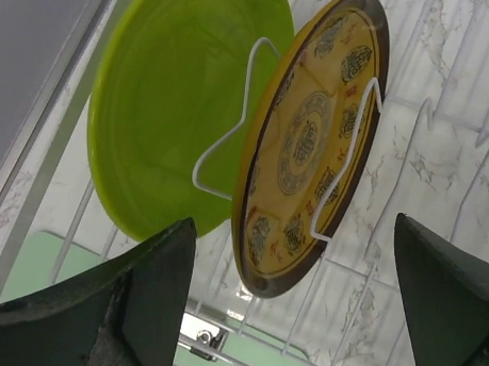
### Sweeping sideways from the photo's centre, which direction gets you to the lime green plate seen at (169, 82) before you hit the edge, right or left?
Left

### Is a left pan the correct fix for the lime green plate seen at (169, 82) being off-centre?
Yes

